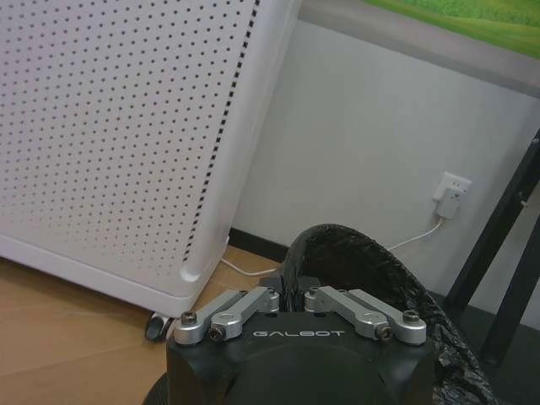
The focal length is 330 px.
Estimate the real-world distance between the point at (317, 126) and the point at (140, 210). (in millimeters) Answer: 577
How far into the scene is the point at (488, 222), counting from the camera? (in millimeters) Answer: 868
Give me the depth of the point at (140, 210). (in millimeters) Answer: 526
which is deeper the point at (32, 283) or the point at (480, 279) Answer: point at (480, 279)
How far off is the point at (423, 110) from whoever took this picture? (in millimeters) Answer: 892
